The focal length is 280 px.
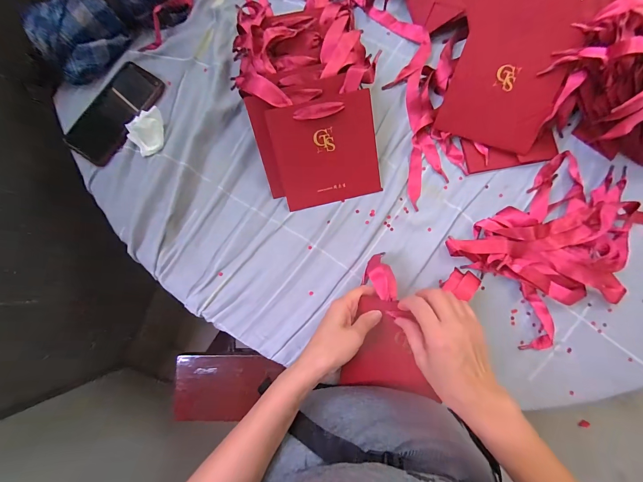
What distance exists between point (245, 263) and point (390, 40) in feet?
1.41

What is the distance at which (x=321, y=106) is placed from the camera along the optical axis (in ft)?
1.21

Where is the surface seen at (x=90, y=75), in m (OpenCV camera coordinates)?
(-0.362, -0.260, 0.445)

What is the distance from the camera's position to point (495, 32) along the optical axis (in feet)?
1.33

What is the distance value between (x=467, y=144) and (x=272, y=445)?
46.5 cm

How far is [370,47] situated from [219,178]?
1.060 feet

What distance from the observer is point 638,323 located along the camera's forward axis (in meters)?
0.39

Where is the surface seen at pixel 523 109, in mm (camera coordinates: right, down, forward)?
(285, -186, 401)

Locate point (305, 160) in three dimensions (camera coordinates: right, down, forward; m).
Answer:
(-0.022, -0.112, 0.396)

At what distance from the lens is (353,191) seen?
42.3 centimetres

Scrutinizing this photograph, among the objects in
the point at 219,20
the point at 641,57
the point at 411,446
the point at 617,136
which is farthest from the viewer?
the point at 219,20

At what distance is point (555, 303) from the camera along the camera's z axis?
15.46 inches

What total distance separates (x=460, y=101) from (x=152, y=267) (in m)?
0.51

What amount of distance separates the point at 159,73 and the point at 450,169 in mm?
482

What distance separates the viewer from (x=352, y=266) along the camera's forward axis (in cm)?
41.1

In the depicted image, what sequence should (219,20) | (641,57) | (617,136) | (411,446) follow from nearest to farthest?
1. (411,446)
2. (641,57)
3. (617,136)
4. (219,20)

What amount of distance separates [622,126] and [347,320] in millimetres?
439

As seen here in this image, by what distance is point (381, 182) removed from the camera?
42.7cm

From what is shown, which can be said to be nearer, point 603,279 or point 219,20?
point 603,279

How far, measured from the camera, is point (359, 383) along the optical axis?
0.38 metres

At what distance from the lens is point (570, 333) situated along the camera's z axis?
15.39 inches

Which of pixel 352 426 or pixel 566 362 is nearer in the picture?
pixel 352 426

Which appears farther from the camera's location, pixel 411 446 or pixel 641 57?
pixel 641 57
